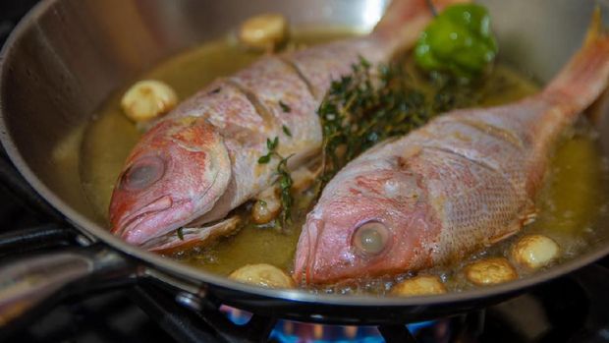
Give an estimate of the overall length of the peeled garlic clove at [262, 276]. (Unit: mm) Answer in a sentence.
It comes to about 27 millimetres.

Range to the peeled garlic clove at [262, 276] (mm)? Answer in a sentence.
Its depth is about 463 millimetres.

